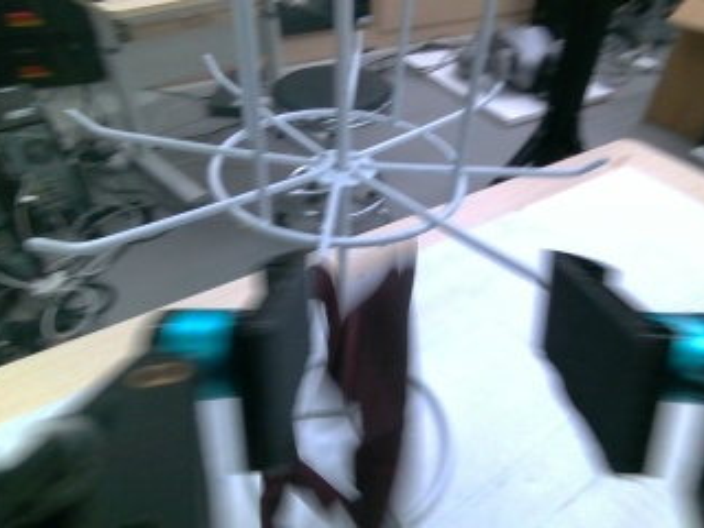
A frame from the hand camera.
[request] For my depth test, please say which of the spot at pixel [674, 188] and the spot at pixel [174, 163] is the farther object.
[reply] It's the spot at pixel [174, 163].
[request] Can you tell how far the spot at pixel [564, 113] is from the camera, in feet?
[reply] Estimated at 4.7 feet.
[request] Can you tell how far the spot at pixel [53, 174] is from the camera, in feet?
[reply] It's about 4.8 feet away.
